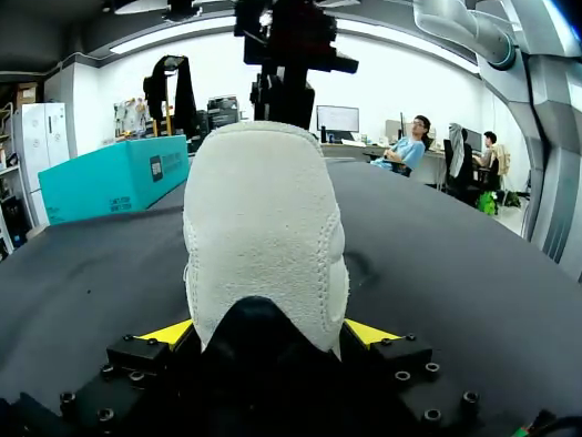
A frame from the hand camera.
[request] camera to the spot at pixel column 261, row 282 distance pls
In m, please. Leave out the unit.
[reply] 0.075
[request] camera to the spot at pixel column 116, row 111 distance pls
In m, please. Leave out the unit.
[reply] 2.576
[request] camera to the spot at pixel column 111, row 300 distance pls
In m, please. Leave out the unit.
[reply] 0.150
